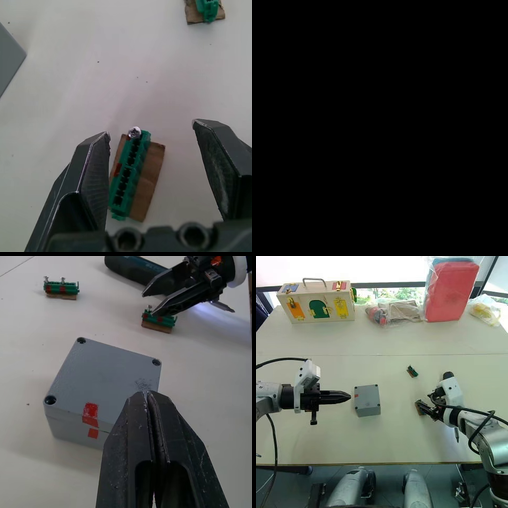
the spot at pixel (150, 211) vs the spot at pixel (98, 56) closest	The spot at pixel (150, 211)
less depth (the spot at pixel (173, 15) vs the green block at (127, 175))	The green block at (127, 175)
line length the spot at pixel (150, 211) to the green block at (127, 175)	2.1 cm
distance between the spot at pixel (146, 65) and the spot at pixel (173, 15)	5.3 cm
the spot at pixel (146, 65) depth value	14.4 cm
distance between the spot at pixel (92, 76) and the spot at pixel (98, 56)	1.8 cm
